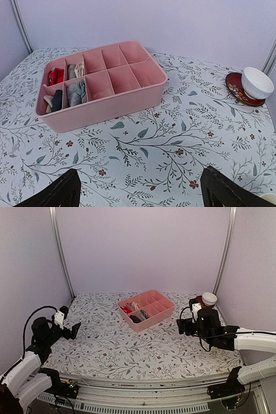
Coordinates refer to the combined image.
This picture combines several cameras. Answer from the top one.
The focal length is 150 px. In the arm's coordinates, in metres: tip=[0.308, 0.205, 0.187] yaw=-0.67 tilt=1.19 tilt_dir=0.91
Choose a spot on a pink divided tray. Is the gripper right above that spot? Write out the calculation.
Pink divided tray: at (108, 110)
Where the gripper would land: (143, 199)
Error right in the picture ≈ -0.071 m
Error up in the picture ≈ 0.175 m
Picture right, in the arm's axes = (cos(yaw), sin(yaw)) = (cos(-0.67), sin(-0.67)) = (0.784, -0.621)
Picture up, in the arm's axes = (-sin(yaw), cos(yaw)) = (0.621, 0.784)
Move = error right × picture right + error up × picture up = -0.071 × (0.784, -0.621) + 0.175 × (0.621, 0.784) = (0.053, 0.181) m
Goal = tip + move = (0.308, 0.205) + (0.053, 0.181) = (0.361, 0.386) m
Distance to move = √(0.053² + 0.181²) = 0.189 m
Lined up (within 0.02 m)? 0.189 ≥ 0.02, so no
